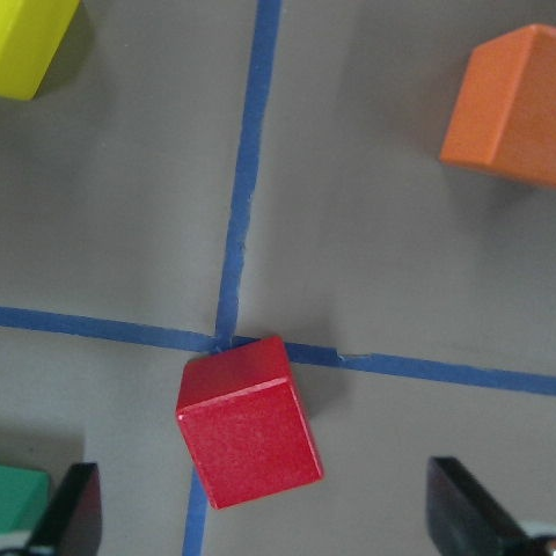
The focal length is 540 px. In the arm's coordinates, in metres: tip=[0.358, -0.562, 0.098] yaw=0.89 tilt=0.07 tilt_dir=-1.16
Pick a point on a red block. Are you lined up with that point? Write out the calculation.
Red block: at (242, 422)
Spot straight below the gripper: (254, 400)
Offset right in the image: about -0.005 m
Offset up in the image: about -0.009 m
Image right, in the arm's axes = (cos(yaw), sin(yaw)) = (cos(0.89), sin(0.89)) = (0.629, 0.777)
Image up, in the arm's axes = (-sin(yaw), cos(yaw)) = (-0.777, 0.629)
Move = offset right * image right + offset up * image up = -0.005 * (0.629, 0.777) + (-0.009) * (-0.777, 0.629) = (0.004, -0.010) m
Target = tip + move = (0.358, -0.562) + (0.004, -0.010) = (0.362, -0.572) m
Distance to move = sqrt(0.004^2 + (-0.010)^2) = 0.011 m
Lined up (within 0.02 m)? 0.011 < 0.02, so yes
